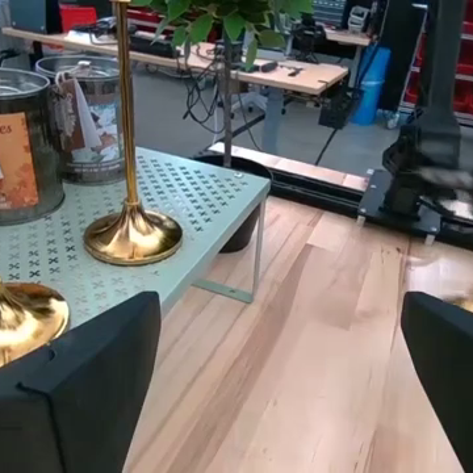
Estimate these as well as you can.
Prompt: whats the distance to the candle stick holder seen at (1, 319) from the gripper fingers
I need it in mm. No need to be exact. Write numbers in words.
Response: One hundred fifty-six millimetres.

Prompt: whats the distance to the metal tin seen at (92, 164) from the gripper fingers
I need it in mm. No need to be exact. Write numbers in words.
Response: Two hundred ninety-four millimetres.

